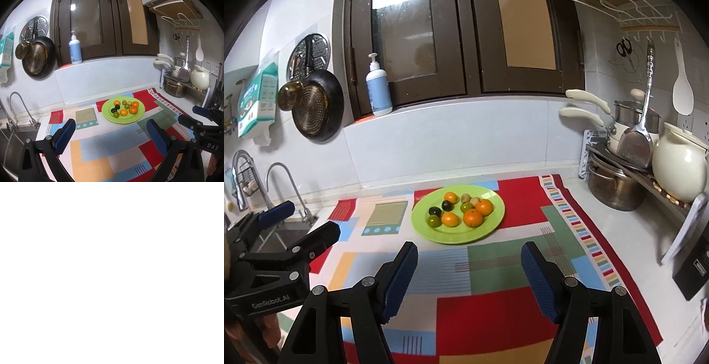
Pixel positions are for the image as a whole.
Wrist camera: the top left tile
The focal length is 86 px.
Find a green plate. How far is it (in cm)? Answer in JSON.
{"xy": [138, 119], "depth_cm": 35.0}
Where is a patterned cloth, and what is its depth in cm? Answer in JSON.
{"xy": [98, 151], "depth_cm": 25.0}
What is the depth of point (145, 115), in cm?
38.7
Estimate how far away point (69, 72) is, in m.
0.40
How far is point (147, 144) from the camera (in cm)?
25.5
